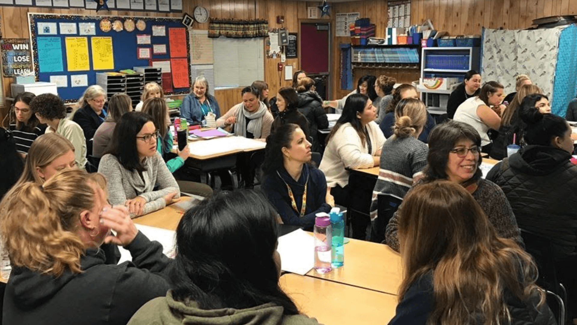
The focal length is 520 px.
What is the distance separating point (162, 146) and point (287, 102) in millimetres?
1552

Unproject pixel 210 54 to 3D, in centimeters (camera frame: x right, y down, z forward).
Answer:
(-132, -182, 876)

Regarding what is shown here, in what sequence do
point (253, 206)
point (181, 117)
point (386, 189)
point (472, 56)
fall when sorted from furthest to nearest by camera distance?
point (472, 56) > point (181, 117) > point (386, 189) > point (253, 206)

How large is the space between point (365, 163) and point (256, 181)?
2.78 metres

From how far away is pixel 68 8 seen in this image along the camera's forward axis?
7008mm

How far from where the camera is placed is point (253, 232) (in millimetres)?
1170

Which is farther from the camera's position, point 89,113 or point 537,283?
point 89,113

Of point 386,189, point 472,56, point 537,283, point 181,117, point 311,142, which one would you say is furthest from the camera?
point 472,56

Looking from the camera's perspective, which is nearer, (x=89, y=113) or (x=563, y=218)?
(x=563, y=218)

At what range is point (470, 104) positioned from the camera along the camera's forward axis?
5379mm

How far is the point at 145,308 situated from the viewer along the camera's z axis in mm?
1272

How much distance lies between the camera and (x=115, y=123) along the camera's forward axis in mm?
4648

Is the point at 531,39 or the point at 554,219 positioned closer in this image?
the point at 554,219

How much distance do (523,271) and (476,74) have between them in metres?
5.29

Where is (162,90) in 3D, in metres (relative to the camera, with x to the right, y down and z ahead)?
(-1.72, -0.99, 7.10)

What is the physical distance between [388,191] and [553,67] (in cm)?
494

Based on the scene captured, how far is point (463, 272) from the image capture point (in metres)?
1.52

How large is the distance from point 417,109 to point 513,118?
1690 mm

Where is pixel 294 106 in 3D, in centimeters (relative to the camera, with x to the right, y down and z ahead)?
(7, -59, 556)

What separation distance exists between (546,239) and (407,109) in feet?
5.01

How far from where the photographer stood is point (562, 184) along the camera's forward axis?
2770mm

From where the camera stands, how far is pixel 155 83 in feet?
20.9

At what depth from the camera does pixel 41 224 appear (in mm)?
1604
